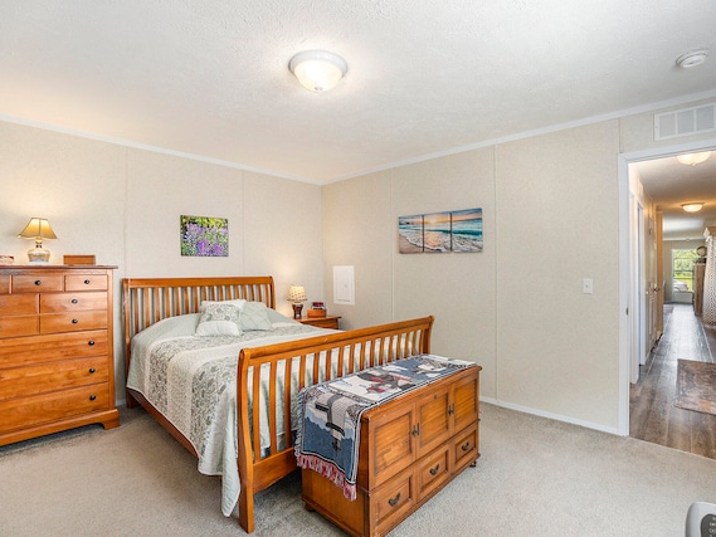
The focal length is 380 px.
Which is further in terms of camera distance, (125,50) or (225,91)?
(225,91)

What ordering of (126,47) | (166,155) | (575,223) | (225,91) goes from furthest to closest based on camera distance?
(166,155) > (575,223) > (225,91) > (126,47)

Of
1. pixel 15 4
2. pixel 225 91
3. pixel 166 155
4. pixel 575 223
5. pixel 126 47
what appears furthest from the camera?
pixel 166 155

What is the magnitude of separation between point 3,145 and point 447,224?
13.1ft

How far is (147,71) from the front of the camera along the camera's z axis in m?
2.42

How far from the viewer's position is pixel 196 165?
4.20m

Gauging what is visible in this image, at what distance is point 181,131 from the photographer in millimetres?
3464

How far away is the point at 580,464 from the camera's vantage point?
252 cm

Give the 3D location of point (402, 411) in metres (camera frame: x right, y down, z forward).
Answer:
(0.23, 0.74, 1.94)

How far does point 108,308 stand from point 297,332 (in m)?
1.60

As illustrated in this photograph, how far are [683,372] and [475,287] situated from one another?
3.14m

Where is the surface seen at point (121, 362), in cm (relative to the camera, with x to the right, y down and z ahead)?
(-229, 91, 371)

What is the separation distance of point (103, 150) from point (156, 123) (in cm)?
77

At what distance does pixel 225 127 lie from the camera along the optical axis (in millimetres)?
3369

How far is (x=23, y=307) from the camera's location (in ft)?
9.26

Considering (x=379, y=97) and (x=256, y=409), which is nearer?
(x=256, y=409)

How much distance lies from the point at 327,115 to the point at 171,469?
283 centimetres

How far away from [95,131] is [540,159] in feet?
13.3

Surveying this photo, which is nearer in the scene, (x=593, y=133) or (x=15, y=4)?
(x=15, y=4)

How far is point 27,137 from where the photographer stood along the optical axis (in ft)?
10.7

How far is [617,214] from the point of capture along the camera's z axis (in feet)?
9.77

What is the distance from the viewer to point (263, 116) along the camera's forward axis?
3123 mm

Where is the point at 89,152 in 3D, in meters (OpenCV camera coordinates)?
(-2.48, -1.07, 3.56)
